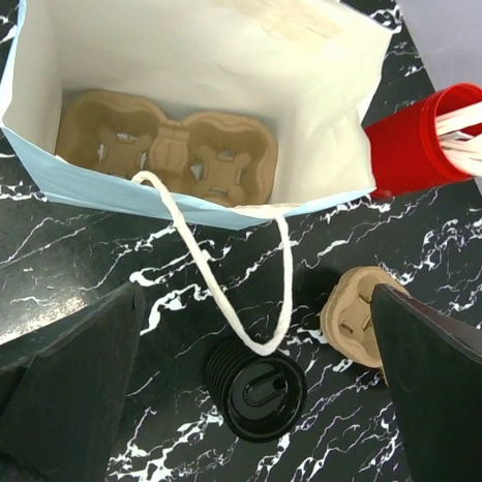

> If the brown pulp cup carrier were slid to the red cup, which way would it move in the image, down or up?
Up
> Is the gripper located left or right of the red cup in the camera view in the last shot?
Left
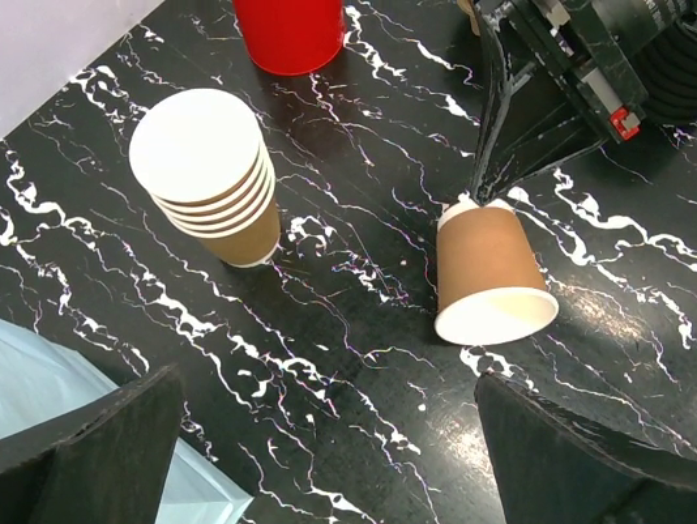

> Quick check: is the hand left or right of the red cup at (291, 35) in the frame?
Right
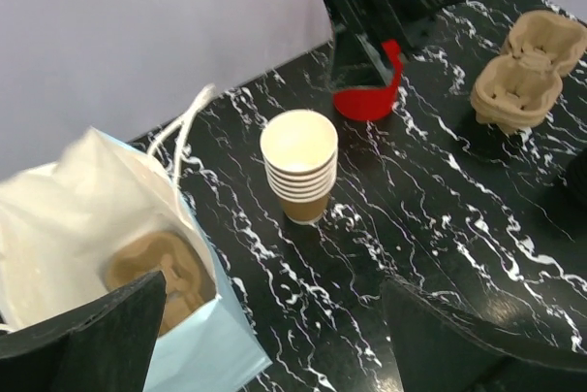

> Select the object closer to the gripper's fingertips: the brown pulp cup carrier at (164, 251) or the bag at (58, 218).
The bag
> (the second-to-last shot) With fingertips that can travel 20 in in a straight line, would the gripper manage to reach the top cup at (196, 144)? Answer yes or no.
Yes
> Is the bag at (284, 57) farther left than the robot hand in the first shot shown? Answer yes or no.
No
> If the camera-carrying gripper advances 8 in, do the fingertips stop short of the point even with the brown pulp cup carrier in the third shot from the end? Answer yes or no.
No
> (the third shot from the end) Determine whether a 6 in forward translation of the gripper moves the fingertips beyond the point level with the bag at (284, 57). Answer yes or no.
No
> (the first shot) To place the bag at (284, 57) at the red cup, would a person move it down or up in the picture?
Down
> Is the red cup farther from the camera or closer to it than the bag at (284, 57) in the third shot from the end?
Farther
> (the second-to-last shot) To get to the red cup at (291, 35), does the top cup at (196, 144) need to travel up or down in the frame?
Up
